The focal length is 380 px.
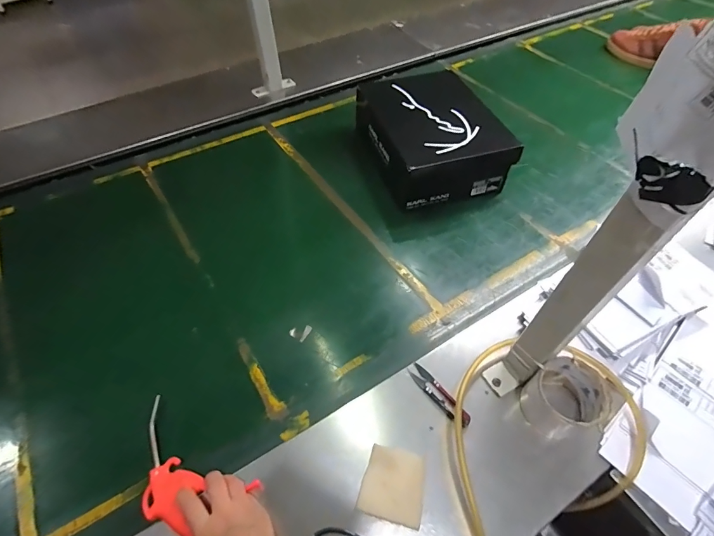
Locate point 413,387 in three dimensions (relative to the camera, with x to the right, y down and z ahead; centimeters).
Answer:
(7.8, 16.5, 52.7)

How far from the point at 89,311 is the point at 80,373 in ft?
0.448

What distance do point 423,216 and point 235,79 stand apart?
2.208 feet

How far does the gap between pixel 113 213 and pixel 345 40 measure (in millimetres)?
806

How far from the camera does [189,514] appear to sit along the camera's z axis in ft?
1.304

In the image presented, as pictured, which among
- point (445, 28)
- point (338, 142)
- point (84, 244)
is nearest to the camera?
point (84, 244)

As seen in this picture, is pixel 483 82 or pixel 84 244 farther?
pixel 483 82

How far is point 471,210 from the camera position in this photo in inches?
30.35

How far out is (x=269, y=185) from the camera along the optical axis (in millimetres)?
1017

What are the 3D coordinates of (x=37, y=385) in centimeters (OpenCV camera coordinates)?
(-48.7, 17.9, 58.2)

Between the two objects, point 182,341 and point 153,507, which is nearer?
point 153,507

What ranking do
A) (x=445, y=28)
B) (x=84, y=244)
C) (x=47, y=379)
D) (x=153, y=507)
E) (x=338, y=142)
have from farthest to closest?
(x=445, y=28) → (x=338, y=142) → (x=84, y=244) → (x=47, y=379) → (x=153, y=507)

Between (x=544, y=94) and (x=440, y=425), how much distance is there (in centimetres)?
97.1

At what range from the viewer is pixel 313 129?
950mm

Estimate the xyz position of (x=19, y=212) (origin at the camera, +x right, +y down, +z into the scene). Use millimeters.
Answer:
(-665, -109, 755)

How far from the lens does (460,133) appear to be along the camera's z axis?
0.747 m

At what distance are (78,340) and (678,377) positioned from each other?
0.922 meters

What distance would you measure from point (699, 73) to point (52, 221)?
3.177 feet

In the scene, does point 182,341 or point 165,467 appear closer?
point 165,467

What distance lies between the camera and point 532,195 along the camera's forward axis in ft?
2.678

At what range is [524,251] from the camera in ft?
2.338

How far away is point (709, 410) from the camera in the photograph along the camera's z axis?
505 millimetres

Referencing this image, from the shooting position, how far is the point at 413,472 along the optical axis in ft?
1.492
